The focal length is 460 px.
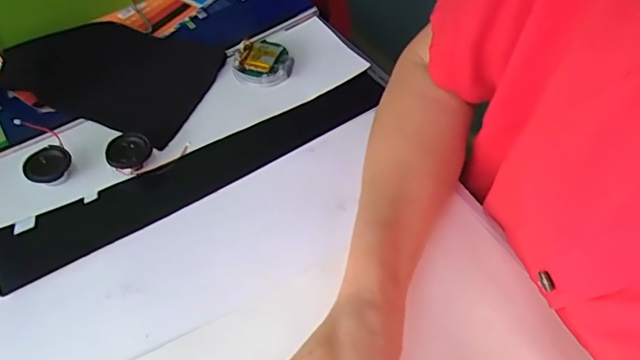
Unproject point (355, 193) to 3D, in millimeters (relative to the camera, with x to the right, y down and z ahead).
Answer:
(28, 11, 374)

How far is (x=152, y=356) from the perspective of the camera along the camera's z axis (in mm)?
301

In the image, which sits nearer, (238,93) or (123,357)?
(123,357)

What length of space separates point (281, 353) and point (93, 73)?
0.339 metres

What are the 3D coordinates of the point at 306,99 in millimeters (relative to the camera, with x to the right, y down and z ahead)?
(-13, -76, 436)

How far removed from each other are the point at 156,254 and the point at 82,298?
0.058 metres

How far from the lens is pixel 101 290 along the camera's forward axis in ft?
1.080

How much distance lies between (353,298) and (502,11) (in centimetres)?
19.3

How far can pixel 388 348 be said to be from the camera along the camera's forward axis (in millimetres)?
235

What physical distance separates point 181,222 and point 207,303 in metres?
0.071

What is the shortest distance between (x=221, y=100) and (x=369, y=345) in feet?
0.926

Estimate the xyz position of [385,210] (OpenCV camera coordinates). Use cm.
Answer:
(4.3, 2.0, 30.5)

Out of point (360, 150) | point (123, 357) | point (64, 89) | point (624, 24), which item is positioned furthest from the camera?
point (64, 89)

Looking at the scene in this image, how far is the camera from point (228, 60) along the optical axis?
1.533 feet

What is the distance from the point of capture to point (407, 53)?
392mm

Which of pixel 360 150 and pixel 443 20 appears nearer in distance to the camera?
pixel 443 20

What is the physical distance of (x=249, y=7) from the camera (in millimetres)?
543

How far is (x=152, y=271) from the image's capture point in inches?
13.33

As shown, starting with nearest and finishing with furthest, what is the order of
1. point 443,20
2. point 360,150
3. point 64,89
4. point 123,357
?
point 123,357
point 443,20
point 360,150
point 64,89

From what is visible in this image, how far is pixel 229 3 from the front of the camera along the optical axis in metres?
0.532

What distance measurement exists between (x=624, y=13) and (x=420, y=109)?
0.501ft

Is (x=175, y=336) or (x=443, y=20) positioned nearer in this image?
(x=175, y=336)

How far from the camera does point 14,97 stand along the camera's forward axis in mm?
437
